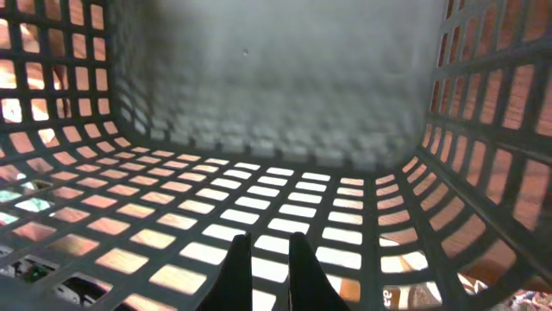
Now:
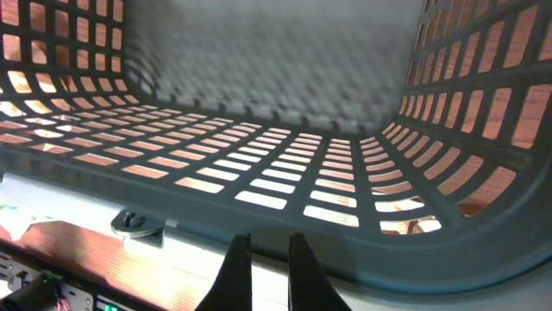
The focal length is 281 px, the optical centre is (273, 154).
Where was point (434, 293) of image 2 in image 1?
out of view
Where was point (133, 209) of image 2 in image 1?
out of view
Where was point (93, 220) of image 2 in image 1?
out of view
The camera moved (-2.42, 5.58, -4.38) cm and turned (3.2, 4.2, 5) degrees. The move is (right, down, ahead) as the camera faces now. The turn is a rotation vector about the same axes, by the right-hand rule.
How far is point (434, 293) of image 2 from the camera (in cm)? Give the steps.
Match in image 1: out of view, so can't triangulate
Depth by eye ≈ 8.8 cm
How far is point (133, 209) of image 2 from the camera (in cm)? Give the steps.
Match in image 1: out of view, so can't triangulate
Depth by eye ≈ 11.4 cm
